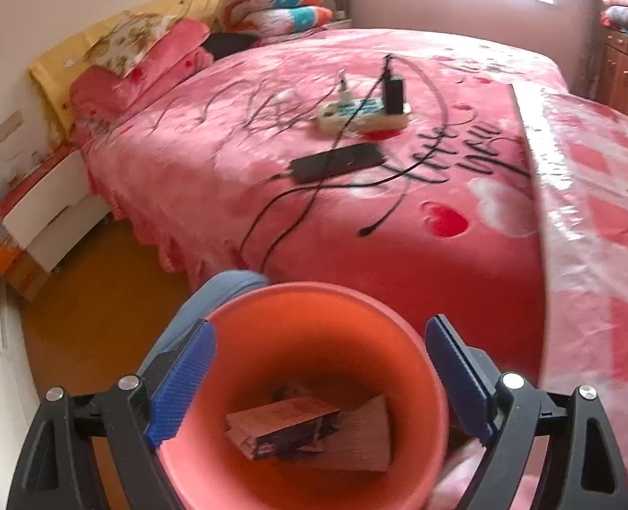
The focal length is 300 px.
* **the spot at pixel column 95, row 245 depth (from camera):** 46.3 inches
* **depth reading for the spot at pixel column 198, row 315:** 10.8 inches
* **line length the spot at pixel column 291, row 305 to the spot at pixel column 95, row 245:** 55.7 inches
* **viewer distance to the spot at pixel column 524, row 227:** 10.3 inches
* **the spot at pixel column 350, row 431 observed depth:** 11.9 inches
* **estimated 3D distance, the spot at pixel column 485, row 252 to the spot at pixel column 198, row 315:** 11.4 inches
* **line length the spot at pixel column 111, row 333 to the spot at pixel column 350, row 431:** 37.2 inches
